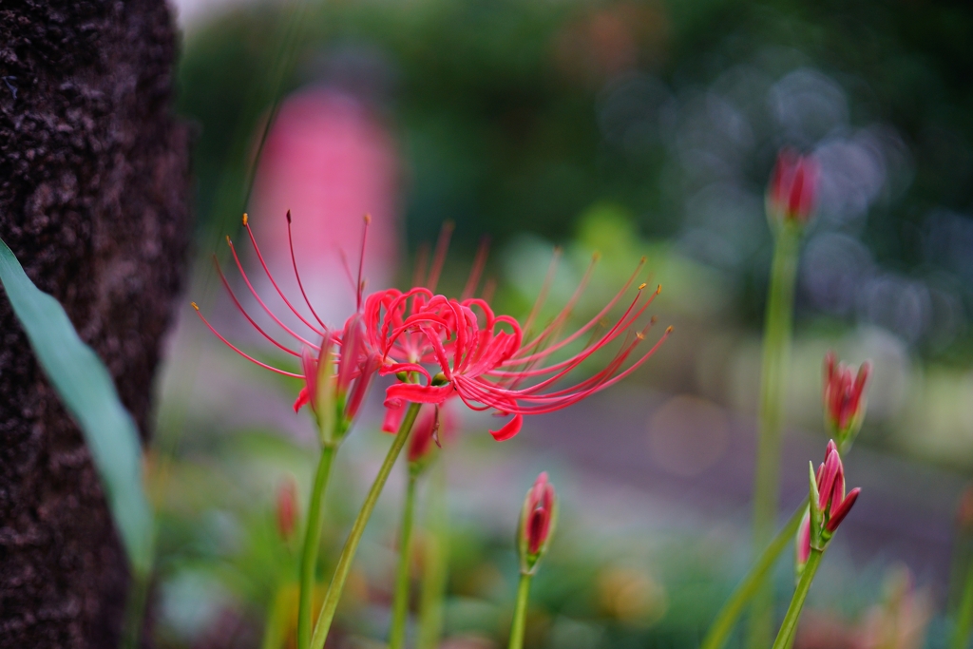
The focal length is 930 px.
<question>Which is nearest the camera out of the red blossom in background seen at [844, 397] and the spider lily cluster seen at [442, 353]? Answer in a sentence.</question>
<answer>That would be the spider lily cluster.</answer>
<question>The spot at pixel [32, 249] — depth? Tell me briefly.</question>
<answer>Close to 408 mm.</answer>
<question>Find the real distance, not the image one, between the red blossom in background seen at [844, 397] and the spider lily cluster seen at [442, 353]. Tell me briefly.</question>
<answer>Best guess: 194 mm.</answer>
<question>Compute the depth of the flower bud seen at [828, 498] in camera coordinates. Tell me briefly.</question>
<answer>Roughly 341 mm from the viewpoint.</answer>
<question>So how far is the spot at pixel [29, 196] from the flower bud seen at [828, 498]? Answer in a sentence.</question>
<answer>My estimate is 349 mm.</answer>
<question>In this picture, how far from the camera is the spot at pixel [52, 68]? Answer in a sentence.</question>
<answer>I'd estimate 407 mm.</answer>
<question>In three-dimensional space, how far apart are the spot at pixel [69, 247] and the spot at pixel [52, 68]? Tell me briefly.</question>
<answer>Looks like 79 mm.</answer>
